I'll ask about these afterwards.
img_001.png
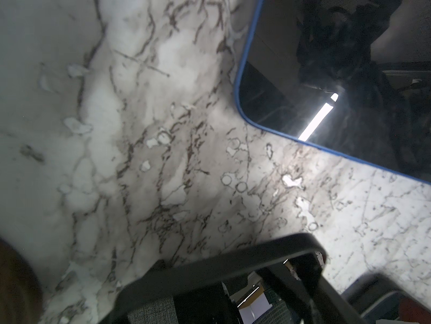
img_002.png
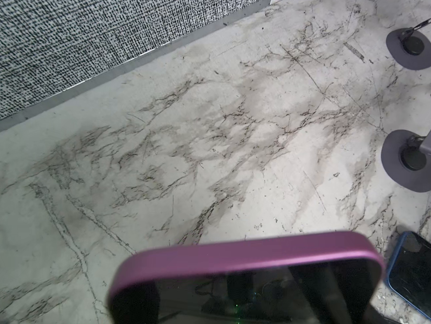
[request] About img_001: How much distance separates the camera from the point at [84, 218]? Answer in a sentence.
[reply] I'd estimate 0.079 metres.
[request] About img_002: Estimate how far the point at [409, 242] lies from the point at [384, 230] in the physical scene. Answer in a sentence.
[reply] The distance is about 0.027 metres.
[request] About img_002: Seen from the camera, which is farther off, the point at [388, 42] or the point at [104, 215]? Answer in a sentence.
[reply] The point at [388, 42], it's more distant.
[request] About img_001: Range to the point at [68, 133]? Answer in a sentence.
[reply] I'd say 0.069 metres.
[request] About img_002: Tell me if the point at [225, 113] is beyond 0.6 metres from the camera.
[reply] No
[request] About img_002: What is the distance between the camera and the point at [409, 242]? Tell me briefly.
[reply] Somewhere near 0.229 metres.
